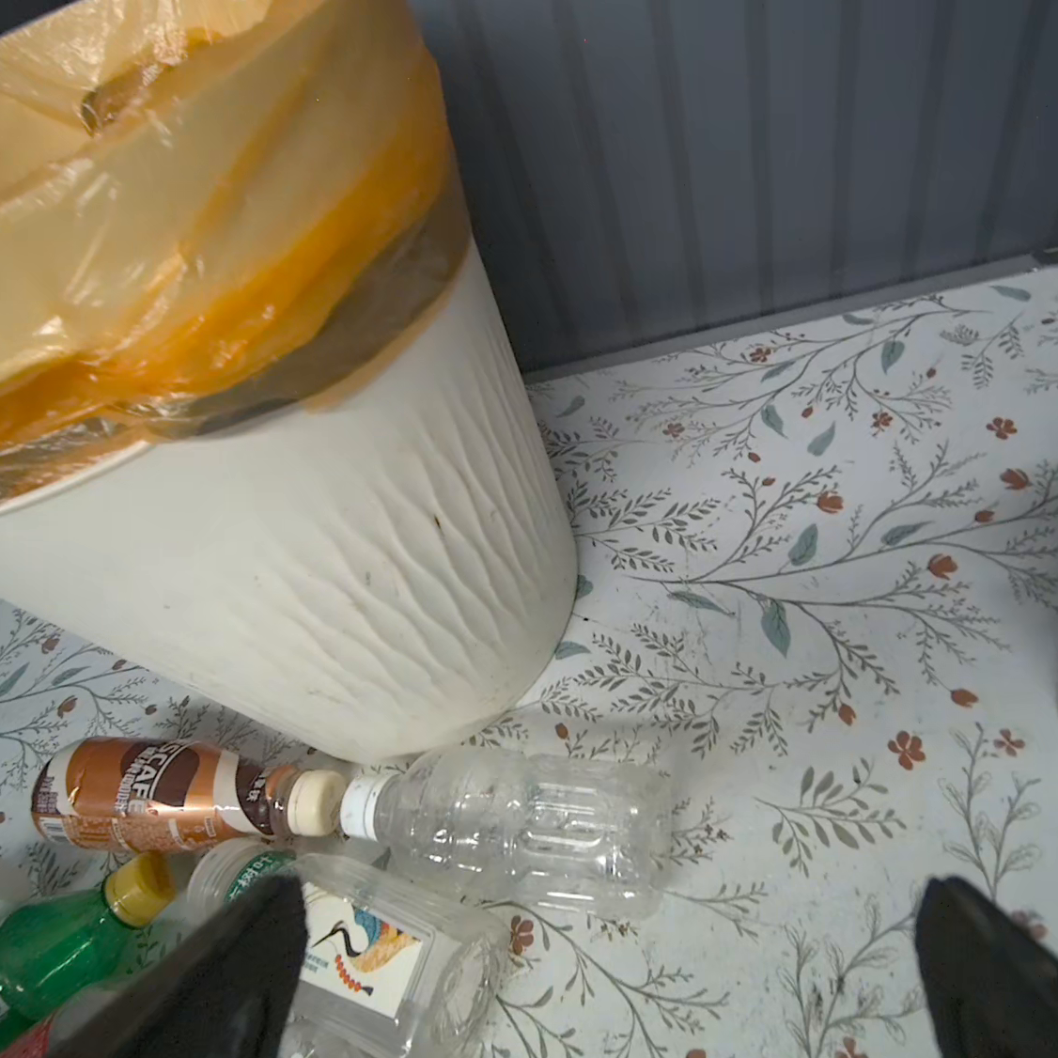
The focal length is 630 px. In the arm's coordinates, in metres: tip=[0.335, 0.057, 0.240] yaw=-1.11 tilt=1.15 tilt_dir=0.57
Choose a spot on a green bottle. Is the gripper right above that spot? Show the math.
Green bottle: at (58, 945)
Where the gripper would land: (731, 1023)
Error right in the image ≈ -0.320 m
Error up in the image ≈ 0.034 m
Image right, in the arm's axes = (cos(yaw), sin(yaw)) = (cos(-1.11), sin(-1.11)) = (0.445, -0.896)
Image up, in the arm's axes = (-sin(yaw), cos(yaw)) = (0.896, 0.445)
Move = error right · image right + error up · image up = -0.320 · (0.445, -0.896) + 0.034 · (0.896, 0.445) = (-0.112, 0.302) m
Goal = tip + move = (0.335, 0.057) + (-0.112, 0.302) = (0.223, 0.359) m
Distance to move = √((-0.112)² + 0.302²) = 0.322 m
Lined up (within 0.02 m)? 0.322 ≥ 0.02, so no
